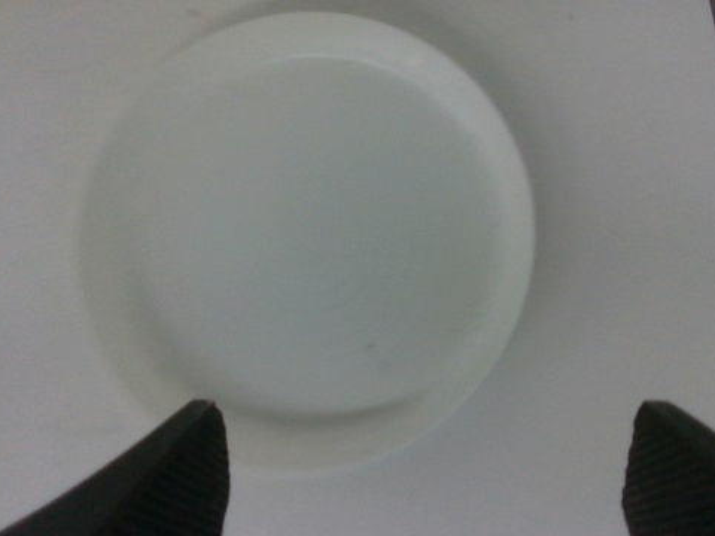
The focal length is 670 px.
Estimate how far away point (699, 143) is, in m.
0.289
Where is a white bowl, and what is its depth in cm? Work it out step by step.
Location: (307, 244)
Opposite edges: (120, 125), (498, 357)
Size in pixels = sqrt((498 - 120)**2 + (357 - 125)**2) = 444 px
True size ~ 18.6 cm
Distance from the camera = focal length * true size / size in pixels = 670 * 18.6 / 444 = 28.1 cm
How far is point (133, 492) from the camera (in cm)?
8.4
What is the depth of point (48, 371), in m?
0.287
